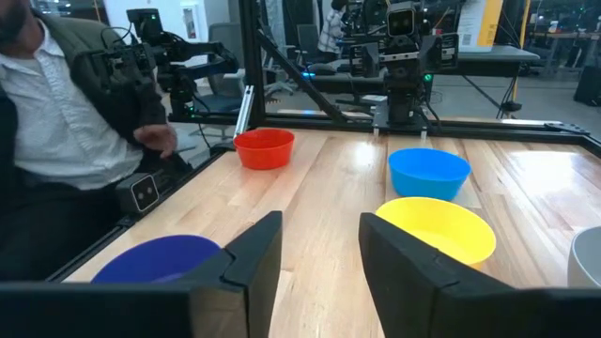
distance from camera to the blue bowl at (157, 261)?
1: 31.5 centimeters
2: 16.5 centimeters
1
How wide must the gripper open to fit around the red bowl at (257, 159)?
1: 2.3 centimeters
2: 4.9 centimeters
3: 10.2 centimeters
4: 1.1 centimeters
3
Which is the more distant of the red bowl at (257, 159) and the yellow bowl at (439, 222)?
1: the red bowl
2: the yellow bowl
1
